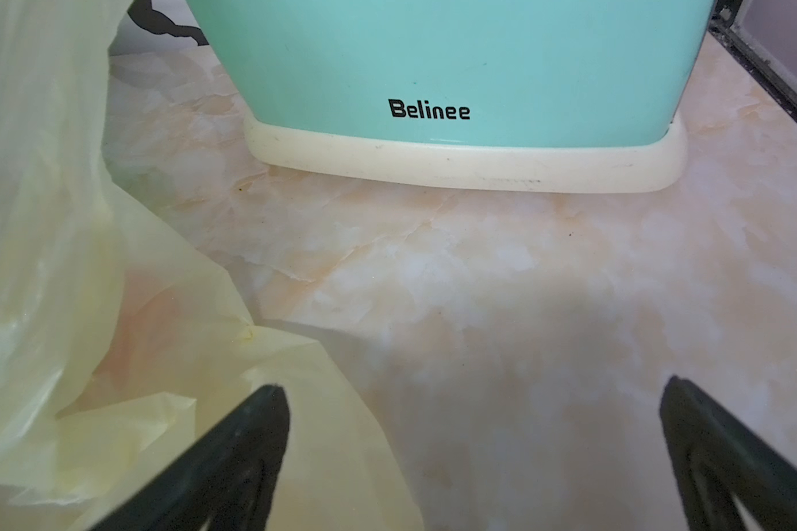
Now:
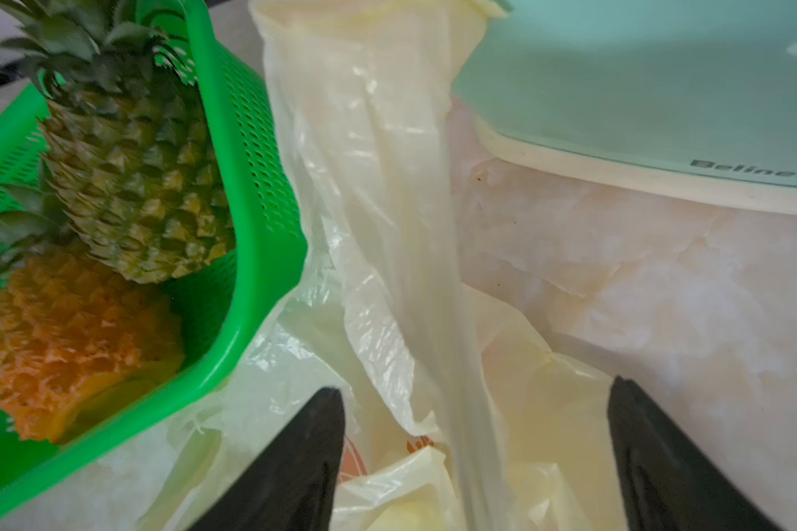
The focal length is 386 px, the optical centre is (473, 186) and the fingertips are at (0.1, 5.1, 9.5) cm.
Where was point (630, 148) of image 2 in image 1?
[346, 98]
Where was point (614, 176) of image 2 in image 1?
[349, 153]
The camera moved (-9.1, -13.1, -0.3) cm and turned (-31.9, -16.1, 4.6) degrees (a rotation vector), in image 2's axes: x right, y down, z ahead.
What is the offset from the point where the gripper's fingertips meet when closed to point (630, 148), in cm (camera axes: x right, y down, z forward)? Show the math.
In image 1: (346, 98)
Lens distortion: small
Without the rotation = (346, 98) rotated by (31.9, 16.1, -4.6) degrees = (420, -169)
Parallax in y = -169 − 148 = -317 px
Pixels from centre = -169 − 186 = -355 px
Depth = (focal length × move down − pixels from centre × move ahead) ÷ parallax = (386 × (-13.1) − (-355) × (-0.3)) ÷ (-317) = (-5056.6 − 106.5) ÷ (-317) = -5163.1 ÷ (-317) = 16.3 cm
Right of the camera = (x − centre x) × depth ÷ focal length = (630 − 473) × 16.3 ÷ 386 = 6.6 cm
Down from the camera = (y − centre y) × depth ÷ focal length = (148 − 186) × 16.3 ÷ 386 = -1.6 cm
From the fingertips = (right, down, depth) − fingertips = (6.6, -1.6, 16.3) − (0.1, 5.1, 9.5) = (6.5, -6.7, 6.8) cm
If I closed now, would that point be between the fingertips? no
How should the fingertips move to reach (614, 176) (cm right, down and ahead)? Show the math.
In image 1: (349, 153)
Lens distortion: small
Without the rotation = (349, 153) rotated by (31.9, 16.1, -4.6) degrees = (437, -85)
Parallax in y = -85 − 176 = -261 px
Pixels from centre = -85 − 186 = -271 px
Depth = (focal length × move down − pixels from centre × move ahead) ÷ parallax = (386 × (-13.1) − (-271) × (-0.3)) ÷ (-261) = (-5056.6 − 81.3) ÷ (-261) = -5137.9 ÷ (-261) = 19.7 cm
Right of the camera = (x − centre x) × depth ÷ focal length = (614 − 473) × 19.7 ÷ 386 = 7.2 cm
Down from the camera = (y − centre y) × depth ÷ focal length = (176 − 186) × 19.7 ÷ 386 = -0.5 cm
From the fingertips = (right, down, depth) − fingertips = (7.2, -0.5, 19.7) − (0.1, 5.1, 9.5) = (7.1, -5.6, 10.2) cm
If I closed now, would that point be between the fingertips? no
